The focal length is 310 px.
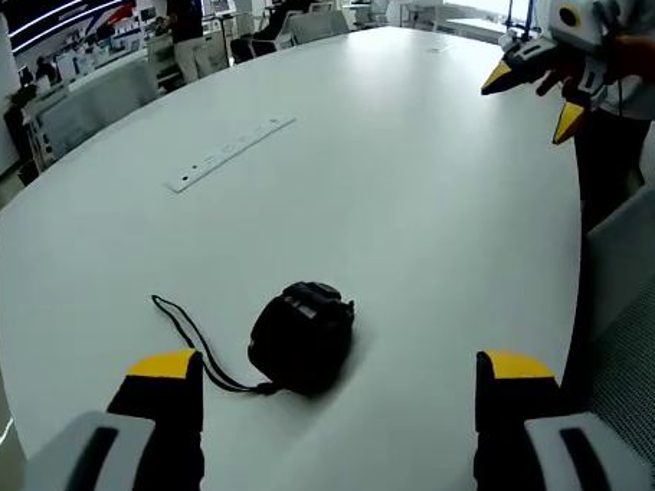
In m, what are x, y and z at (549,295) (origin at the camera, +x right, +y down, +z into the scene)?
(0.250, 0.065, 0.277)

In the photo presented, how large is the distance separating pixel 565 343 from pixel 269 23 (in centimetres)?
344.7

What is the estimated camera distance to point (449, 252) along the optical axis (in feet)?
1.103

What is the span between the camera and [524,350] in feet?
0.798

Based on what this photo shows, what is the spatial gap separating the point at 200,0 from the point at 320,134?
9.472ft

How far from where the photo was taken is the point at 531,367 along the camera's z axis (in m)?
0.082

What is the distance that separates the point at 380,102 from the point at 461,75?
0.423 metres

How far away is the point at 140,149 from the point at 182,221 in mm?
341

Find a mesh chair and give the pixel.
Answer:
(651, 343)

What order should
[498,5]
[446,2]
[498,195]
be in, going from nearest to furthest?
[498,195], [498,5], [446,2]

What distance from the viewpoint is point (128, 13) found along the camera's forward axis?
141.44 inches

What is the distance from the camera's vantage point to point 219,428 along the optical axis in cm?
22.1

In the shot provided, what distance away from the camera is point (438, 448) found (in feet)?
0.651

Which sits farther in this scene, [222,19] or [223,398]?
[222,19]

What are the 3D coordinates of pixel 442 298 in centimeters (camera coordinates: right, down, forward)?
(11.8, 5.7, 29.6)

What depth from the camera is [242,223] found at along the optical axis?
39.2 cm

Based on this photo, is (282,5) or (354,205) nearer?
(354,205)

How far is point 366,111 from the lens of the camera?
1.999ft
